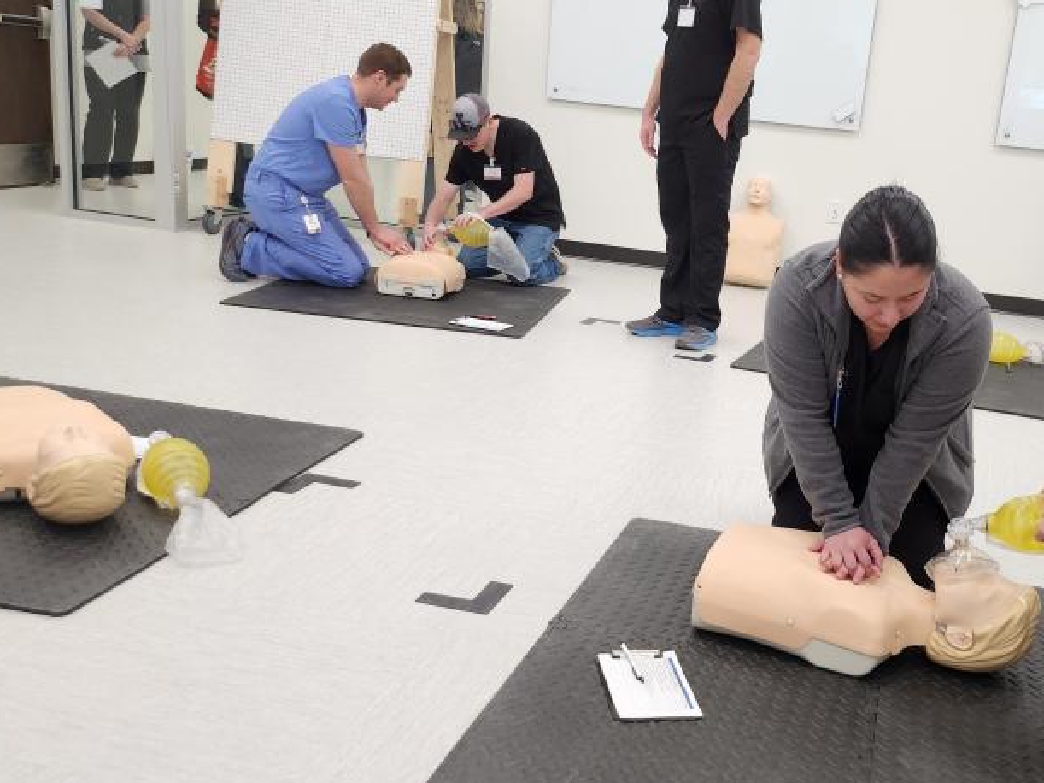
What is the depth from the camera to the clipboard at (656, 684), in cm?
173.3
